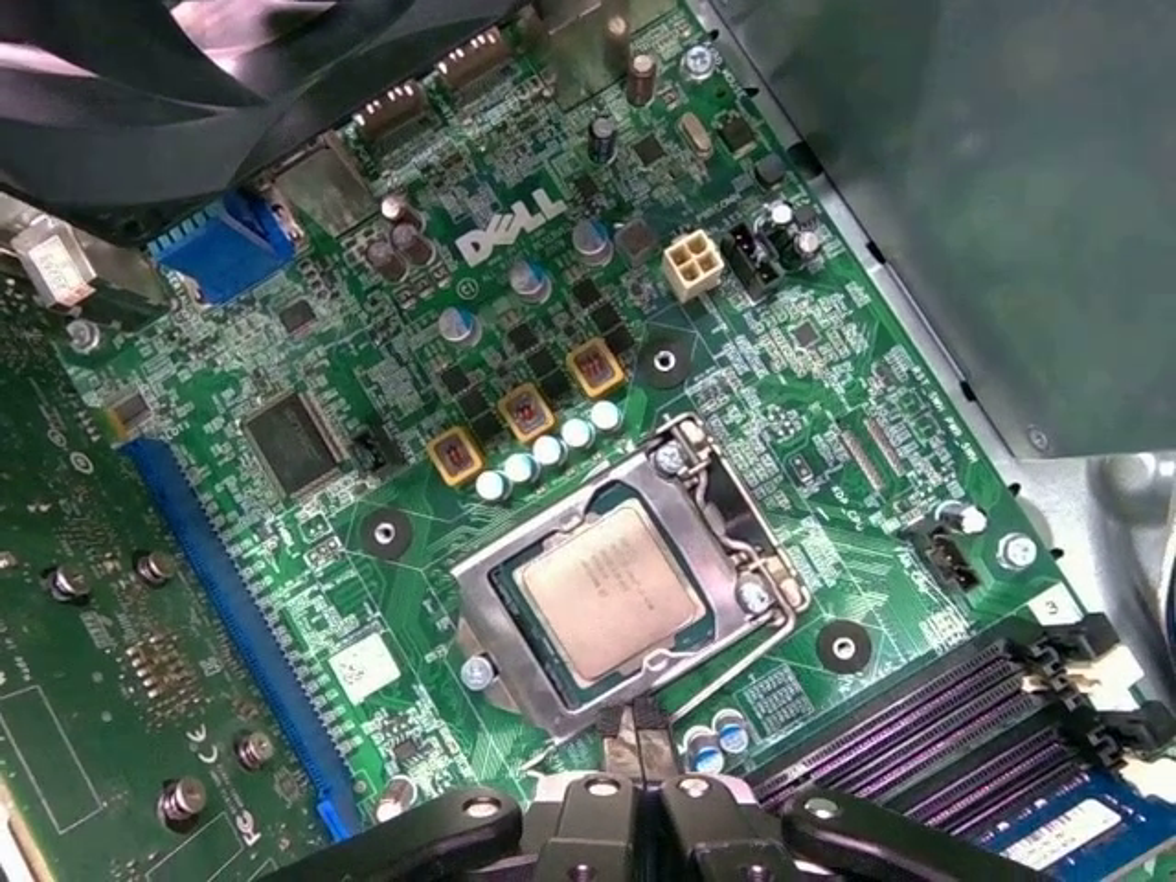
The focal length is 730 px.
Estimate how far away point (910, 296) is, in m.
0.168
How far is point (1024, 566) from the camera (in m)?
0.157
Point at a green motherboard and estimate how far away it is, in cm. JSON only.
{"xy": [838, 440], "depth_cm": 16.2}
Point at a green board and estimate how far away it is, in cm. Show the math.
Location: (811, 368)
Edges: (281, 635), (853, 257)
Size in pixels = √((853 - 281)² + (635 - 257)²) = 686 px
Actual size ≈ 15.6 cm
Distance from the camera = focal length × actual size / size in pixels = 730 × 15.6 / 686 = 16.6 cm
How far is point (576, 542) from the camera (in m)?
0.158
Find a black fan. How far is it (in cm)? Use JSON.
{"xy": [140, 105], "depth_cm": 10.6}
